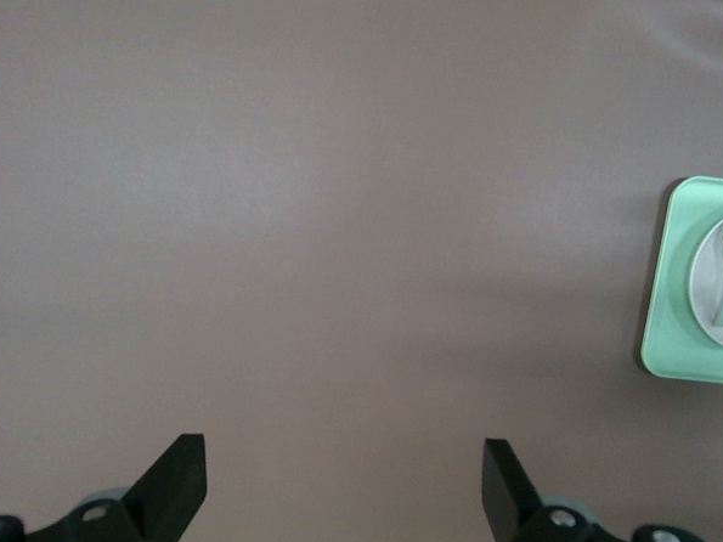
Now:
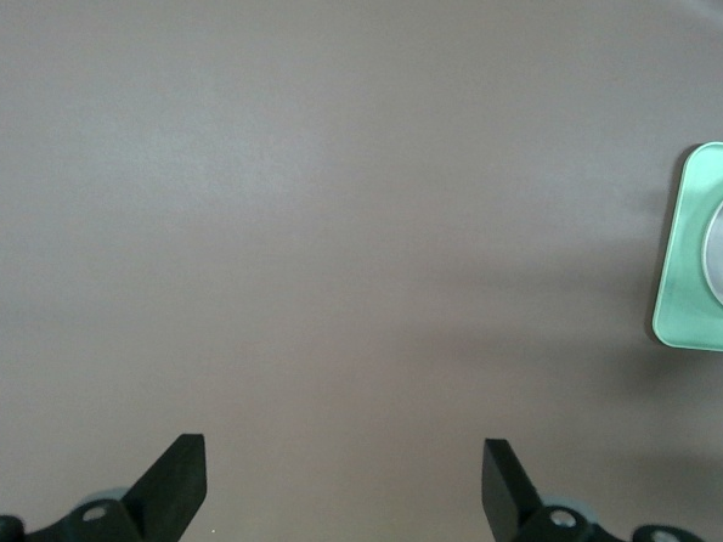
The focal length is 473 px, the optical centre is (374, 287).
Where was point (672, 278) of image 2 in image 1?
[660, 308]
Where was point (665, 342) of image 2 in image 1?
[652, 371]
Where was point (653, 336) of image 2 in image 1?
[641, 364]
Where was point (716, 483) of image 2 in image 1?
[705, 513]
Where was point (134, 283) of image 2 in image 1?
[127, 304]
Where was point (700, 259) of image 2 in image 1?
[687, 290]
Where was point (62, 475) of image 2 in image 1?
[48, 496]
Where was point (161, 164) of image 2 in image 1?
[157, 188]
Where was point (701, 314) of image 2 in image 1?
[688, 343]
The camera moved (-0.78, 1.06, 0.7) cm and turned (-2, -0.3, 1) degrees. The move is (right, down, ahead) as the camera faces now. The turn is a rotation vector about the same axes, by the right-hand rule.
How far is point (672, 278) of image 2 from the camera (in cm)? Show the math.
Same point in image 1: (660, 308)
Lens distortion: small
With the camera's turn undone = (660, 308) rotated by (2, 0.3, -1) degrees = (663, 286)
Parallax in x = 663 - 672 = -9 px, too small to triangulate
Depth by eye: about 60.9 cm
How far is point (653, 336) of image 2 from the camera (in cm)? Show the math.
Same point in image 1: (641, 364)
Lens distortion: small
With the camera's turn undone = (641, 364) rotated by (2, 0.3, -1) degrees = (644, 343)
Parallax in x = 644 - 653 = -9 px, too small to triangulate
Depth by eye: about 62.5 cm
